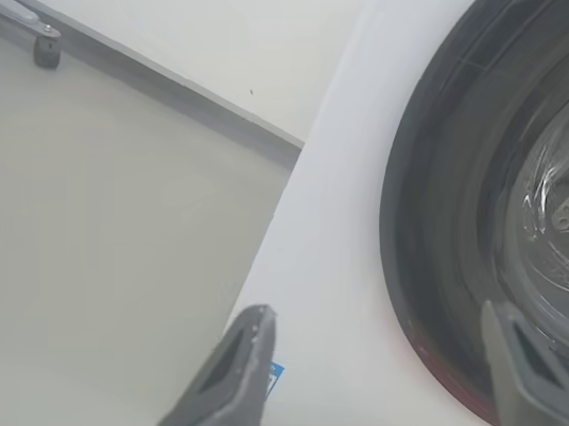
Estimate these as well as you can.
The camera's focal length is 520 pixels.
### Next: the surface at 283,41 or the surface at 398,144, which is closer to the camera?
1. the surface at 283,41 2. the surface at 398,144
2

### how far away is the surface at 251,17 from the camera in this shot
1. 86.6 inches 2. 43.8 inches 3. 61.6 inches
2

### Can you tell if the surface at 188,27 is closer to the camera than the surface at 361,325?
1. Yes 2. No
2

### Next, the distance between the surface at 10,51 and the surface at 148,369.
1. 32.8 inches 2. 61.0 inches
1

### Tell me how far into the scene the surface at 148,369 sits, measured from the camera.
1. 26.8 inches 2. 18.1 inches 3. 8.3 inches 4. 12.3 inches
1

### The surface at 10,51 is how far from the camera?
1. 47.7 inches 2. 28.1 inches
1

### Distance of the surface at 283,41 relative to the surface at 188,27?
1. 8.1 inches 2. 5.2 inches 3. 3.4 inches
1

